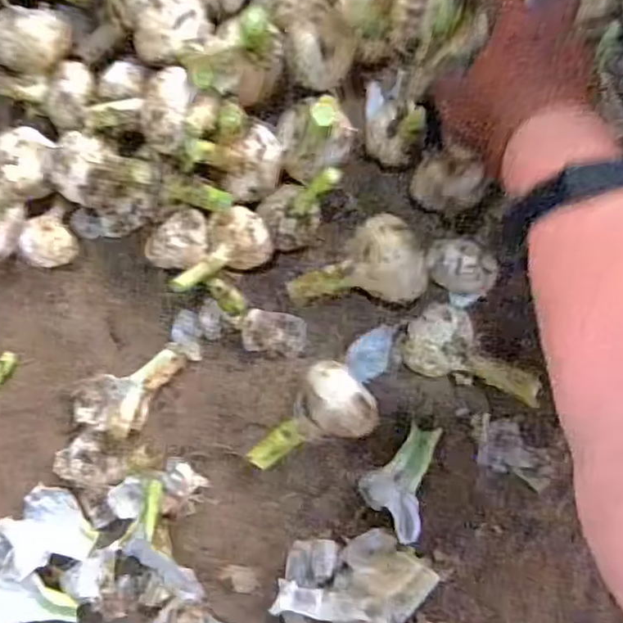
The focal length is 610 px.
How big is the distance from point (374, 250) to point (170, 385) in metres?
0.20

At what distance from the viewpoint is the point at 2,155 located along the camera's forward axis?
0.45m

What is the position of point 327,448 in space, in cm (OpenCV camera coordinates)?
(1.1, 12.1, 53.2)

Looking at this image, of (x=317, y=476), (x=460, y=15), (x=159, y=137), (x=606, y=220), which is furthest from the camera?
(x=317, y=476)

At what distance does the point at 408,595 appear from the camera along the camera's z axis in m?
0.52

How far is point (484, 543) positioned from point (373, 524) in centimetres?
9.7

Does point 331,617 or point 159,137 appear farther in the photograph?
point 331,617

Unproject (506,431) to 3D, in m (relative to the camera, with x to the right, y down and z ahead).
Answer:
(0.159, 0.107, 0.554)

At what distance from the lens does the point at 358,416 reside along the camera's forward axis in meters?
0.48

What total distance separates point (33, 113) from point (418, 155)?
306 mm

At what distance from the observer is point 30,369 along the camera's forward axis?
1.629ft

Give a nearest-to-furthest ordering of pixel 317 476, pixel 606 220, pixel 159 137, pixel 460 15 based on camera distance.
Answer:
1. pixel 606 220
2. pixel 159 137
3. pixel 460 15
4. pixel 317 476

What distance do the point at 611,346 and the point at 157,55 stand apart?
349 millimetres

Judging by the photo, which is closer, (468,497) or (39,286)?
(39,286)

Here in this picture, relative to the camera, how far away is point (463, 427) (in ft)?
1.80

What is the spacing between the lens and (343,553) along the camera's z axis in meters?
0.52

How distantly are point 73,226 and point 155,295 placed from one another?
90mm

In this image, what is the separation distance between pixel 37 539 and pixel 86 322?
198 mm

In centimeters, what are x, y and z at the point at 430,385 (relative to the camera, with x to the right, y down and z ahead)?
(9.5, 6.7, 54.1)

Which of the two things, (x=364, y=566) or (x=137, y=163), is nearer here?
(x=137, y=163)

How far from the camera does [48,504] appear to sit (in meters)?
0.49

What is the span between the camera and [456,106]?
490 millimetres

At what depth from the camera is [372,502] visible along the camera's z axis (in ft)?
1.74
